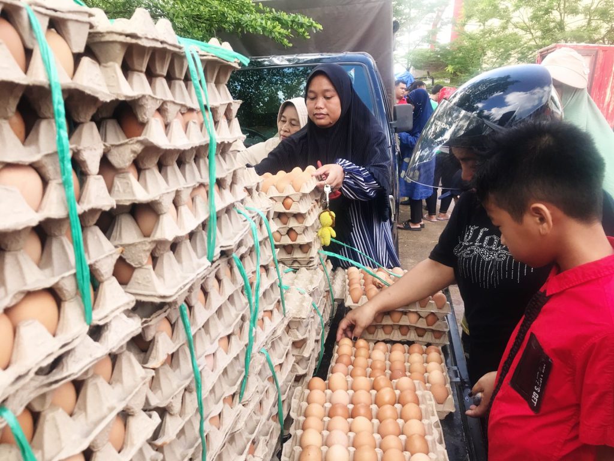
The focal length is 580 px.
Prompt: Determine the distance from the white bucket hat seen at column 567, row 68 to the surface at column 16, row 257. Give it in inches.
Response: Looks like 80.0 inches.

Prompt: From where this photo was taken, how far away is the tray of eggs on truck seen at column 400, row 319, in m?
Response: About 1.693 meters from the camera.

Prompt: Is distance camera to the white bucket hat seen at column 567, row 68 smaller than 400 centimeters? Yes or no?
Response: Yes

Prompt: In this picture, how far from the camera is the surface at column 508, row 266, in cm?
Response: The depth is 143.8 centimeters.

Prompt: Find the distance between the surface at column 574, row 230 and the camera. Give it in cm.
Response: It's about 112.3 centimeters away.

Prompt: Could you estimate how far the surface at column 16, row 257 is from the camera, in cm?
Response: The camera is 79.7 centimeters from the surface at column 16, row 257.

